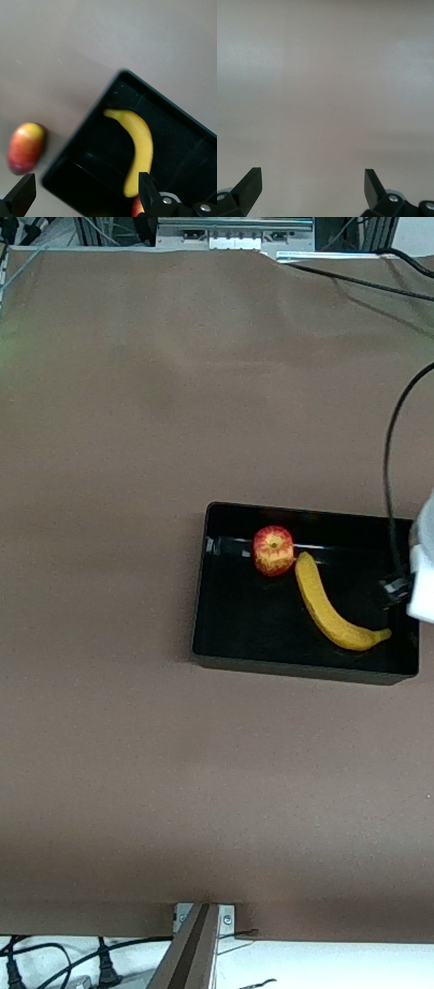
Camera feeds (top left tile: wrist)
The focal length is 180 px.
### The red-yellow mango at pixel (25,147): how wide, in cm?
7.0 centimeters

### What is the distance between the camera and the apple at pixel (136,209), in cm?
34.6 centimeters

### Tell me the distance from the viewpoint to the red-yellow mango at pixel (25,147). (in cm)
34.7 centimeters

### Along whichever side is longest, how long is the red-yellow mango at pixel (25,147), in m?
0.112 meters

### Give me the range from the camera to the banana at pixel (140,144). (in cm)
32.7 centimeters

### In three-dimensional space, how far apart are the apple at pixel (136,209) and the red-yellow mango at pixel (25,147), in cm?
25.4 centimeters

